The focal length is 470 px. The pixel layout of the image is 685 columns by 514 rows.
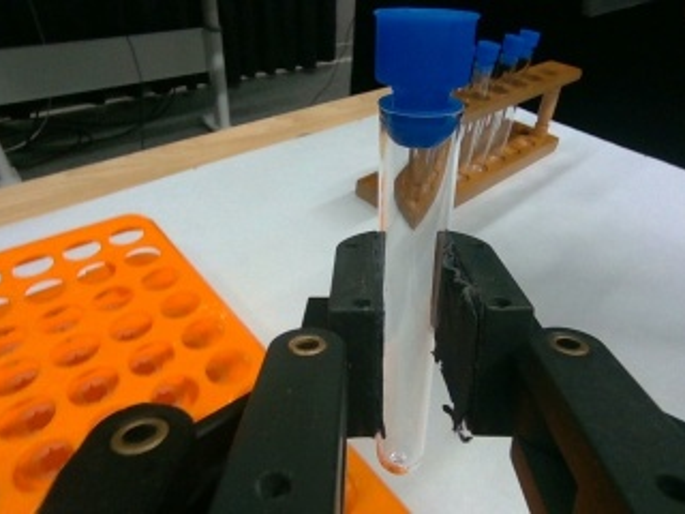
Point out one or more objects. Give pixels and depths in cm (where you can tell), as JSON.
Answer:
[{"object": "orange rack", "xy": [41, 343], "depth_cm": 19.8}, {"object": "clear test tube", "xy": [409, 266]}, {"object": "wooden rack", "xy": [542, 91]}]

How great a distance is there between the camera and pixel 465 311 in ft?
0.260

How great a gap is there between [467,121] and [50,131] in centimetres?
197.3

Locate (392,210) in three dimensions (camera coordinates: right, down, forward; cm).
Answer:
(0.8, -0.7, 7.5)

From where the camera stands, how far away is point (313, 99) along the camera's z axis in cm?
231.2

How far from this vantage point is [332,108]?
60.0 centimetres

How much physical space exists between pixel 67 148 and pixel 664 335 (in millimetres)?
1946

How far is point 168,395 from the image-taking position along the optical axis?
18.6 cm

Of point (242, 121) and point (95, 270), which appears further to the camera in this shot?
point (242, 121)

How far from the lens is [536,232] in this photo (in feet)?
1.204

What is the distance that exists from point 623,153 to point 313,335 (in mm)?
545

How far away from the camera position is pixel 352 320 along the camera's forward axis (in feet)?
0.254

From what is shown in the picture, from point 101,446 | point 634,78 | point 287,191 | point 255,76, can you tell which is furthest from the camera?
point 255,76

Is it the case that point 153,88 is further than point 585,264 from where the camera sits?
Yes

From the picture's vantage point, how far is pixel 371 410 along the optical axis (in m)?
0.085

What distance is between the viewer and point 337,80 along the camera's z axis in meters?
2.559

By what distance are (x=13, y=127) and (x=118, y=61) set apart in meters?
0.580

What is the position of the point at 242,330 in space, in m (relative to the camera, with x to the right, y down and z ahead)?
(-0.044, 0.033, 0.209)
